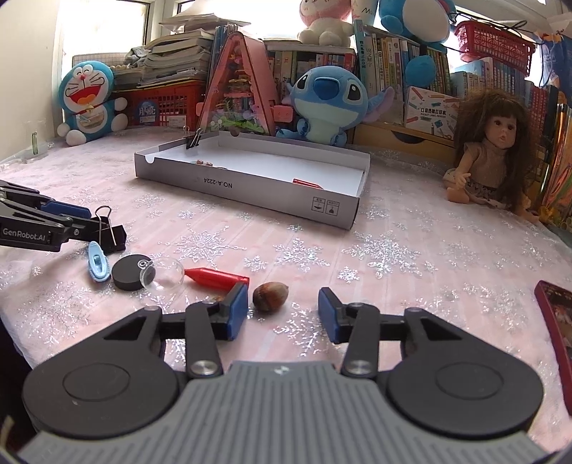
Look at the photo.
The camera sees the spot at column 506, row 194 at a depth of 36.6 cm.
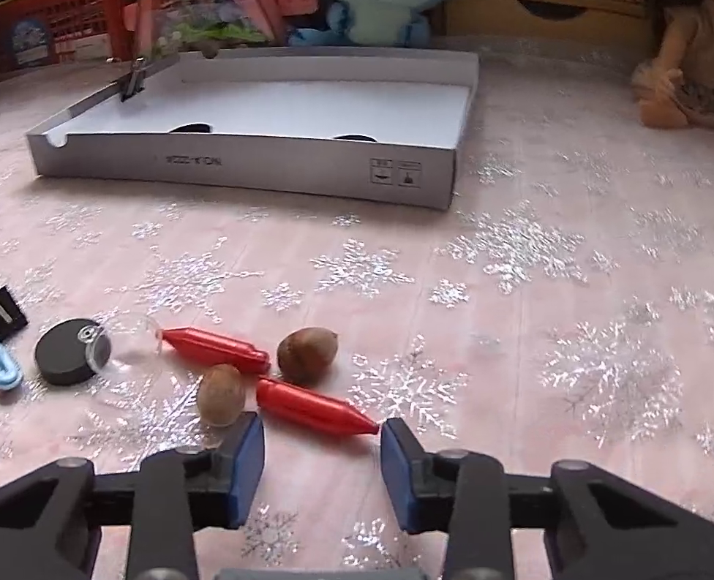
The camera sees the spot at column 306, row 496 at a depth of 15.9 cm.
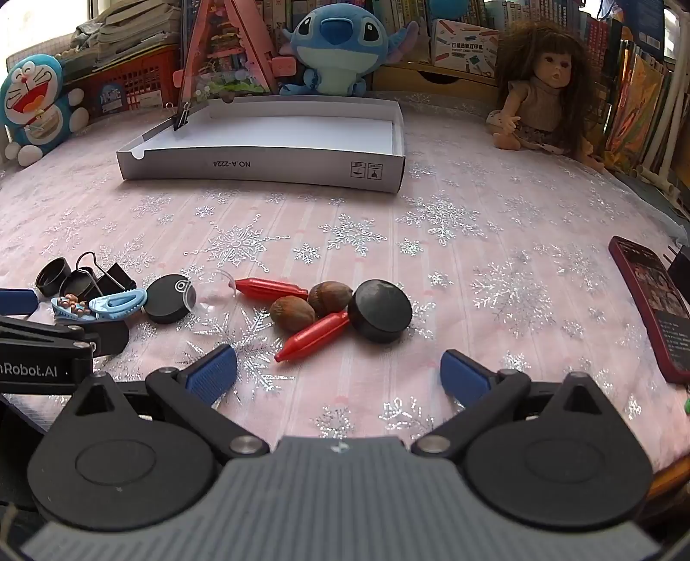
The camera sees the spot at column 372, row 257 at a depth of 21.1 cm.
